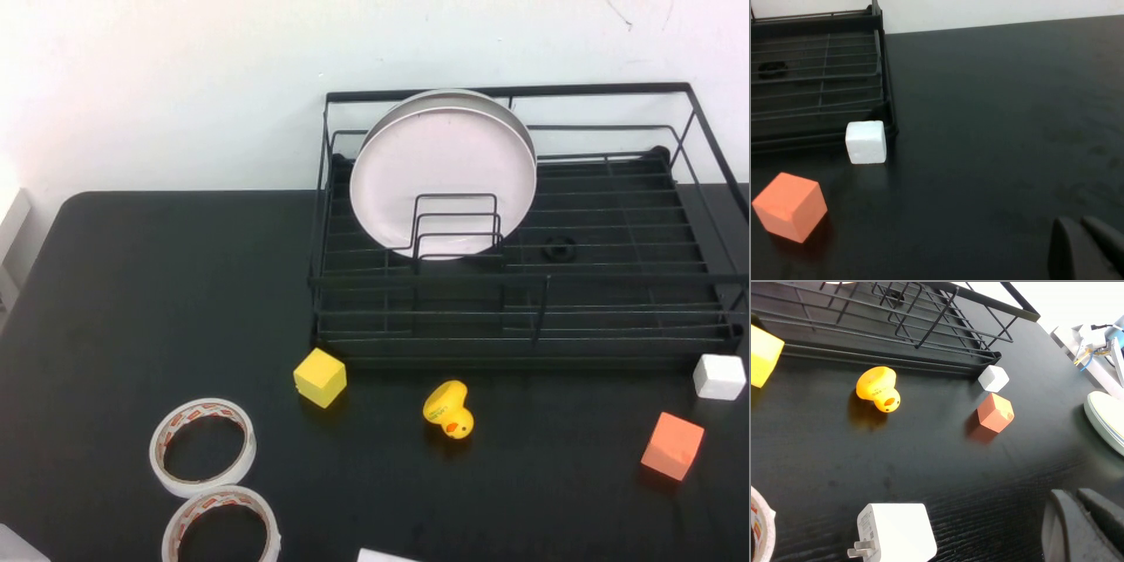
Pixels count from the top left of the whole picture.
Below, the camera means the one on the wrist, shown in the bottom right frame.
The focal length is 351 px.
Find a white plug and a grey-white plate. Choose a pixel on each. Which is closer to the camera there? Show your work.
White plug: at (893, 532), depth ≈ 26.9 cm
Grey-white plate: at (1108, 419), depth ≈ 75.3 cm
Comparison: 26.9 < 75.3
Closer to the camera: white plug
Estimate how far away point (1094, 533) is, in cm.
8.3
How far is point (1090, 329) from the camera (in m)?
1.339
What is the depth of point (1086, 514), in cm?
9.3
